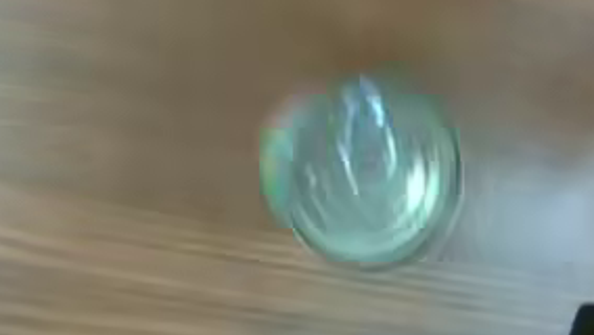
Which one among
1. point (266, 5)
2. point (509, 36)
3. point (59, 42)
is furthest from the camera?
point (509, 36)

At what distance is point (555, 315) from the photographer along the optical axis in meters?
0.331

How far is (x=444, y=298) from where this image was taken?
1.029 ft

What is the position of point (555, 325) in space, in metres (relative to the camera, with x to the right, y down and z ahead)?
(0.117, 0.072, 0.332)

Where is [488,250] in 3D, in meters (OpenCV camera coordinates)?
(0.084, 0.036, 0.317)

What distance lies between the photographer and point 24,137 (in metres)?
0.252

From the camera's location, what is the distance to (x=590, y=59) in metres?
0.320

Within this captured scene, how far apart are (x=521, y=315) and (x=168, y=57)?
0.648ft

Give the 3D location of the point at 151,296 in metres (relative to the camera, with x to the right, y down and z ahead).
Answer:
(-0.059, 0.052, 0.275)

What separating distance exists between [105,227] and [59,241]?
0.061 ft

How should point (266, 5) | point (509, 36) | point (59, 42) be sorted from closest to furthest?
point (59, 42)
point (266, 5)
point (509, 36)

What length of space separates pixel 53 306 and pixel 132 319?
0.032 m

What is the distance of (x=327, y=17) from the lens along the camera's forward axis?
0.281m

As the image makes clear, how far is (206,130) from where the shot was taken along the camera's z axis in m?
0.272

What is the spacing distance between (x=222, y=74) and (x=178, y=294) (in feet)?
0.298

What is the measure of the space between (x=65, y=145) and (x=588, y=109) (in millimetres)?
233

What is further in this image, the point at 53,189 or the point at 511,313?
the point at 511,313

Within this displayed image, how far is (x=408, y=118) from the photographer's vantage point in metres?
0.297

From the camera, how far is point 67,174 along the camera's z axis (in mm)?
258

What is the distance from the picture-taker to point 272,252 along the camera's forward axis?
11.31 inches

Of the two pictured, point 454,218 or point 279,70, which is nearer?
point 279,70

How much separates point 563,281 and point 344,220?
11.3 centimetres

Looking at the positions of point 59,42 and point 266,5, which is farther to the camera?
point 266,5
